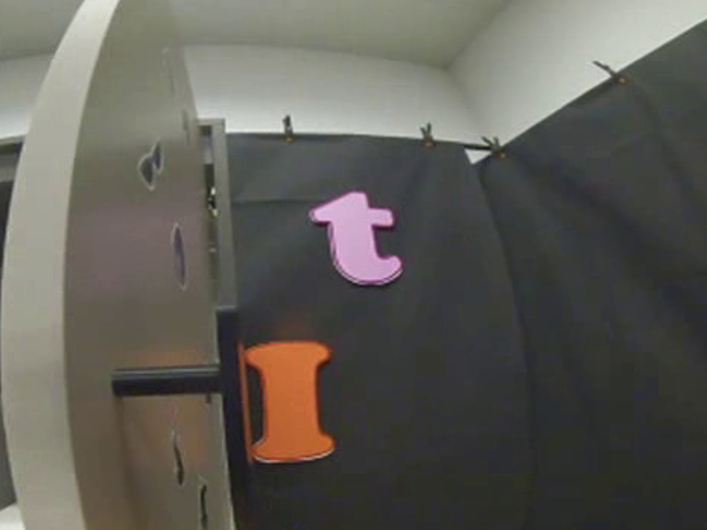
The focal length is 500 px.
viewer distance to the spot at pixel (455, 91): 209.8 cm
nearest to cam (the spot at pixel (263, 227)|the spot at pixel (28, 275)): the spot at pixel (28, 275)
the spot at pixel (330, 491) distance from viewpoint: 86.8 cm
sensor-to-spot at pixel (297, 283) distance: 99.3 cm
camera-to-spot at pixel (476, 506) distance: 94.5 cm
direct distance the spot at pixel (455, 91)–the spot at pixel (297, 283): 159.3 cm
